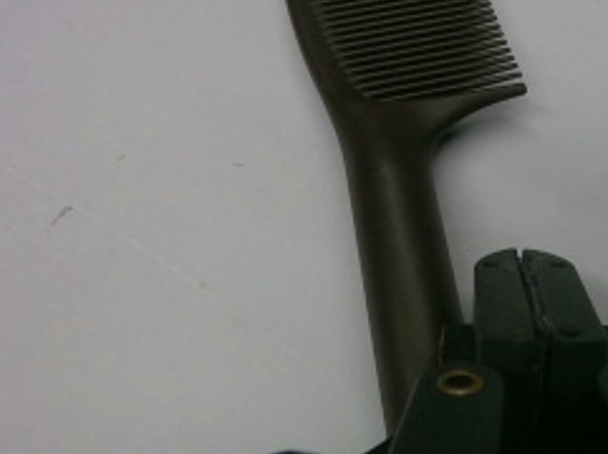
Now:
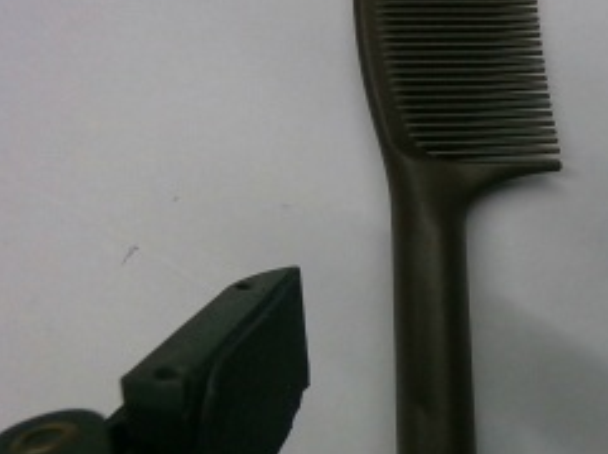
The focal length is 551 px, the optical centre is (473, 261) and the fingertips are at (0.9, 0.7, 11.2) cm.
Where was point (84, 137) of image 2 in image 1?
[33, 97]
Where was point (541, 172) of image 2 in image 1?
[505, 101]
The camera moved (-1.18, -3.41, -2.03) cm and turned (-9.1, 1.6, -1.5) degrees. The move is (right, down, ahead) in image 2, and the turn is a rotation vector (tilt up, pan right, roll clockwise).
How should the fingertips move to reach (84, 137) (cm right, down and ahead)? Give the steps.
Match in image 1: (33, 97)
Lens distortion: small
With the camera's turn undone = (33, 97) rotated by (9.1, -1.6, 1.5) degrees = (-17, -22)
Parallax in y = -22 − 137 = -159 px
Pixels from centre = -22 − 261 = -283 px
Depth = (focal length × move down − pixels from centre × move ahead) ÷ parallax = (551 × (-3.41) − (-283) × (-2.03)) ÷ (-159) = (-1878.91 − 574.49) ÷ (-159) = -2453.4 ÷ (-159) = 15.4 cm
Right of the camera = (x − centre x) × depth ÷ focal length = (84 − 473) × 15.4 ÷ 551 = -10.9 cm
Down from the camera = (y − centre y) × depth ÷ focal length = (137 − 261) × 15.4 ÷ 551 = -3.5 cm
Offset = (right, down, depth) − fingertips = (-10.9, -3.5, 15.4) − (0.9, 0.7, 11.2) = (-11.8, -4.2, 4.2) cm
Between the fingers? no
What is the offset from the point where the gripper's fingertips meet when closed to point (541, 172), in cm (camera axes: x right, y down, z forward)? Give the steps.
Match in image 1: (505, 101)
Lens distortion: small
With the camera's turn undone = (505, 101) rotated by (9.1, -1.6, 1.5) degrees = (497, 2)
Parallax in y = 2 − 172 = -170 px
Pixels from centre = 2 − 261 = -259 px
Depth = (focal length × move down − pixels from centre × move ahead) ÷ parallax = (551 × (-3.41) − (-259) × (-2.03)) ÷ (-170) = (-1878.91 − 525.77) ÷ (-170) = -2404.68 ÷ (-170) = 14.1 cm
Right of the camera = (x − centre x) × depth ÷ focal length = (541 − 473) × 14.1 ÷ 551 = 1.7 cm
Down from the camera = (y − centre y) × depth ÷ focal length = (172 − 261) × 14.1 ÷ 551 = -2.3 cm
Offset = (right, down, depth) − fingertips = (1.7, -2.3, 14.1) − (0.9, 0.7, 11.2) = (0.8, -3.0, 2.9) cm
Between the fingers? no
